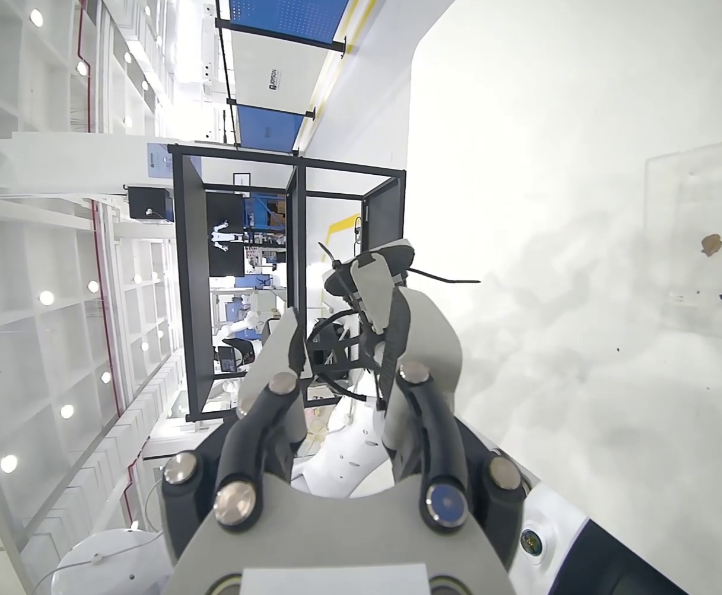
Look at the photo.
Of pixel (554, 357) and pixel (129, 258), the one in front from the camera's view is pixel (554, 357).
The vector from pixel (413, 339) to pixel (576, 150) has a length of 28.1 cm.
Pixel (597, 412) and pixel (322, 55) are 284.7 cm apart.
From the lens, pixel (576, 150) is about 25.2 cm away.
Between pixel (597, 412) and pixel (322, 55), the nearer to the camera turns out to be pixel (597, 412).
